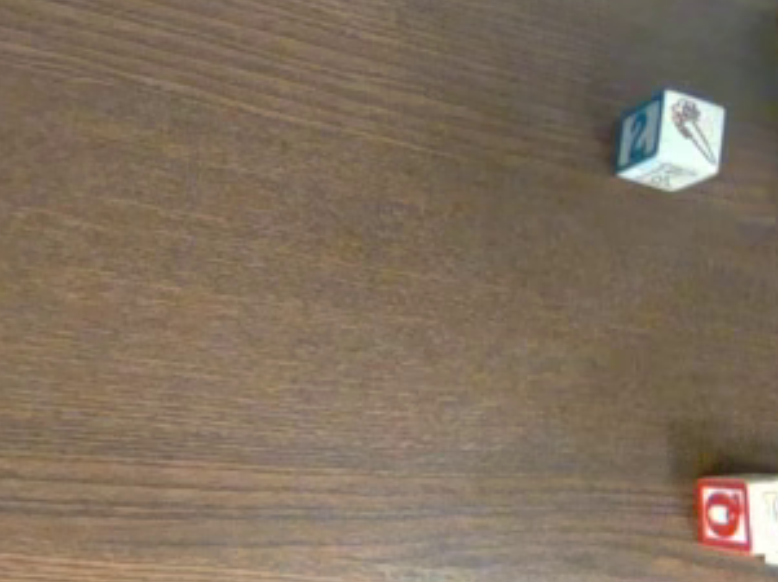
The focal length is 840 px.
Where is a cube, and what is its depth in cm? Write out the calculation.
Position in the image: (673, 130)
Edges: (620, 133), (720, 148)
Apparent size = sqrt((720 - 620)**2 + (148 - 133)**2) = 101 px
Actual size ~ 4.1 cm
Distance = focal length * actual size / apparent size = 840 * 4.1 / 101 = 34.1 cm
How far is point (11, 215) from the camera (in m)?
0.30
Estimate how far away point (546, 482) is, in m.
0.35
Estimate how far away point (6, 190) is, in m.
0.31
